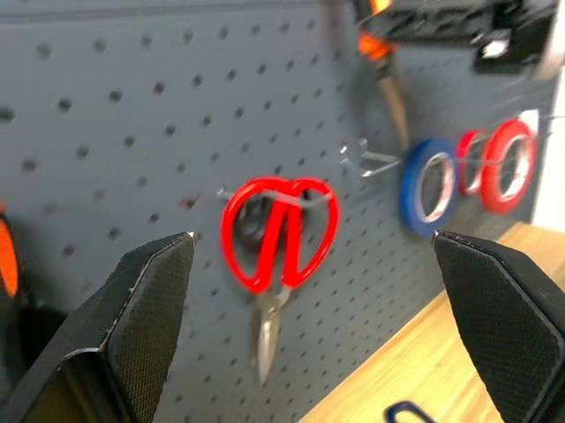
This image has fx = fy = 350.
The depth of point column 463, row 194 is four hundred fifty-six millimetres.
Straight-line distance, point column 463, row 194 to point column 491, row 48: two hundred eighty-five millimetres.
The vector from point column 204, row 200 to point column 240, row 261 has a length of fifty-one millimetres.
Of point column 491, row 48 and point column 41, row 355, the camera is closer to point column 41, row 355.
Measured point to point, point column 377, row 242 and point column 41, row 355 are three hundred forty-four millimetres apart.
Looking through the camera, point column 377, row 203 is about three hundred fifty millimetres away.
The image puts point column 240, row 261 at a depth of two hundred fifty millimetres.
